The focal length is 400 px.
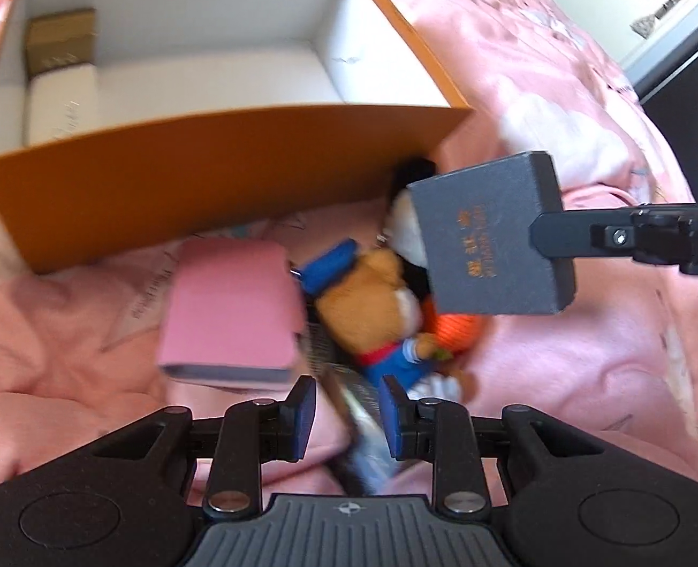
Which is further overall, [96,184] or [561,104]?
[561,104]

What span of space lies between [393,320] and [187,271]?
12.5 centimetres

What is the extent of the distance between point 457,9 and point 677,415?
46.6 cm

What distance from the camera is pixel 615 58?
1.58 meters

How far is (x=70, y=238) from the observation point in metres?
0.18

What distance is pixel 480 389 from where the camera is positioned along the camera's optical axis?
0.25 meters

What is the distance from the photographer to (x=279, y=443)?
3.90 inches

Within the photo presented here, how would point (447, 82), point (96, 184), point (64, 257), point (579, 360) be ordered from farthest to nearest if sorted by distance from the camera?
point (447, 82), point (579, 360), point (64, 257), point (96, 184)

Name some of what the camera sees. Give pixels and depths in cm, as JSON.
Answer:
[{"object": "brown plush bear", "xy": [374, 301], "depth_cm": 22.6}, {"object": "orange knitted toy", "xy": [460, 326], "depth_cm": 25.1}, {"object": "dark flat packet", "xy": [362, 430], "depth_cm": 20.4}, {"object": "brown box", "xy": [61, 40], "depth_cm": 19.7}, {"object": "orange cardboard box", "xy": [219, 189], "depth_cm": 21.5}, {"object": "white box", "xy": [61, 101], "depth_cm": 21.3}]

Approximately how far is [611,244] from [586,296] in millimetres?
142

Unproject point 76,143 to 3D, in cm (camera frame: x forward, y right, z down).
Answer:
(12.6, -10.9, -5.7)

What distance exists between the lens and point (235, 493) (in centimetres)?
6.0

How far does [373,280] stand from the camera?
0.23 m

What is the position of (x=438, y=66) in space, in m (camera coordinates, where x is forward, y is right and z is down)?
(0.262, 0.066, -0.162)

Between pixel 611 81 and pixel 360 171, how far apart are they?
0.91 metres

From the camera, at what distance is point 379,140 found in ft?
0.79

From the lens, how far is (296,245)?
11.25 inches
